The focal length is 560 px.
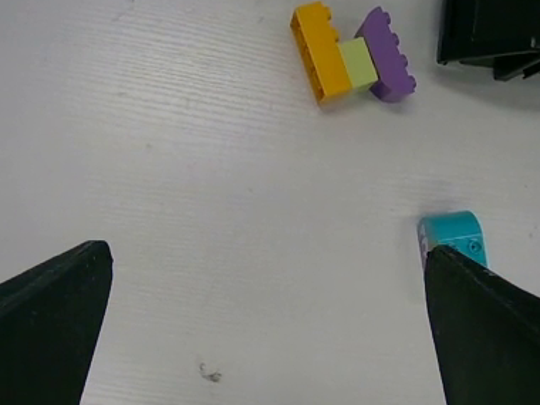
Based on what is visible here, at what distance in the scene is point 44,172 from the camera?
0.381 m

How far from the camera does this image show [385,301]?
39.4cm

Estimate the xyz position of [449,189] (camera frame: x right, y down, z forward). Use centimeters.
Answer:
(13.1, -0.9, 40.0)

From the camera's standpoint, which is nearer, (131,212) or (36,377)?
(36,377)

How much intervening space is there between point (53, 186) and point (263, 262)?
0.152m

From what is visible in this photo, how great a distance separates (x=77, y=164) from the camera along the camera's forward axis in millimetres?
382

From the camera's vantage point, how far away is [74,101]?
0.384m

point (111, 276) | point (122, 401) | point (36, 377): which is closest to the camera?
point (36, 377)

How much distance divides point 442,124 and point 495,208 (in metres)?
0.073

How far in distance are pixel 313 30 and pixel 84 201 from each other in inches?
7.58

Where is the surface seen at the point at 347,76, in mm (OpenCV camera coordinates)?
(52, -84, 366)

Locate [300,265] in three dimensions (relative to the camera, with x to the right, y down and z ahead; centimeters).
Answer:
(2.2, 4.4, 39.0)

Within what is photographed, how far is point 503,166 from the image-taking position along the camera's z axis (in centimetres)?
40.4

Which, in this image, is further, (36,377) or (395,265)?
(395,265)

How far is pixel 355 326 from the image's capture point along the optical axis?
39.1 centimetres

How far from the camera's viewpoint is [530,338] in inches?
3.33

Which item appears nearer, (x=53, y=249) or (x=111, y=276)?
(x=111, y=276)

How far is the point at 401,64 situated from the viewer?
0.370 meters

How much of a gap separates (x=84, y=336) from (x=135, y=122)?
272 millimetres

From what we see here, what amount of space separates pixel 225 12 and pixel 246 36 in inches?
0.90

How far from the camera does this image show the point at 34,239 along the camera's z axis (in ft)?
1.242

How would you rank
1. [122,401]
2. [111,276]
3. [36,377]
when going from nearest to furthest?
[36,377] < [111,276] < [122,401]

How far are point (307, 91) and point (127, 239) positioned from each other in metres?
0.163
